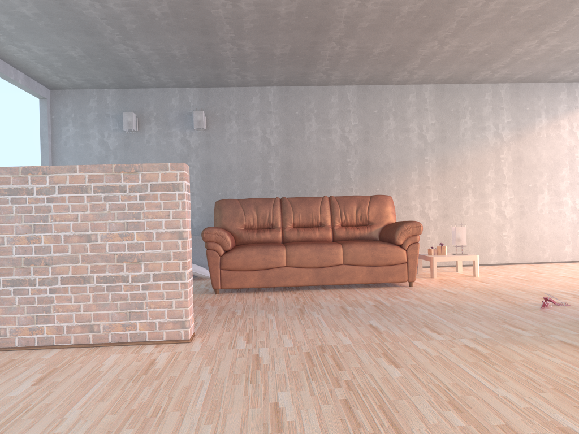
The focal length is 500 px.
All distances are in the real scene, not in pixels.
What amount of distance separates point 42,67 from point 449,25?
432 centimetres

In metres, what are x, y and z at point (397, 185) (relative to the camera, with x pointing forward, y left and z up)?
(6.72, -1.45, 0.42)

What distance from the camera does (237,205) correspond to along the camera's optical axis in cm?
562

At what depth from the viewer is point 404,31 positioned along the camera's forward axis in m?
4.81

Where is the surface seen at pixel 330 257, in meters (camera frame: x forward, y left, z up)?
(4.89, -0.40, -0.39)

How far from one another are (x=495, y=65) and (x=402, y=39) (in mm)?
1645

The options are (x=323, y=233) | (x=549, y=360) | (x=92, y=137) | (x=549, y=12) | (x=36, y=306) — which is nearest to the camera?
(x=549, y=360)

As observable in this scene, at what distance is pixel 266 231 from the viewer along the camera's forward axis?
5508mm

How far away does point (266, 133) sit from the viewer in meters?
6.63

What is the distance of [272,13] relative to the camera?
428cm

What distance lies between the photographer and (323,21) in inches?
177

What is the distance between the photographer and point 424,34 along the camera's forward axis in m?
4.88

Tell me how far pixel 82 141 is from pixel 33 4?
269 cm

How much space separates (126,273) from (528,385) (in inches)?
84.2

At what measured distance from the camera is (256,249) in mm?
4875

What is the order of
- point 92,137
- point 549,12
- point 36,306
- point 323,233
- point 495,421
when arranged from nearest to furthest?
point 495,421, point 36,306, point 549,12, point 323,233, point 92,137

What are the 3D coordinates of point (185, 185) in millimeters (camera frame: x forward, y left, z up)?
(2960, 613, 189)

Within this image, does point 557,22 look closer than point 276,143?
Yes

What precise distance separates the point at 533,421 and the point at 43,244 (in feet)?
8.52

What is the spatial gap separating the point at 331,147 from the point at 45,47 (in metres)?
3.52

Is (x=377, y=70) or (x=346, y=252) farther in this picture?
(x=377, y=70)

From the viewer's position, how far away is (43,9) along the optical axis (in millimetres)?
4080

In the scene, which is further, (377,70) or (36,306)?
(377,70)
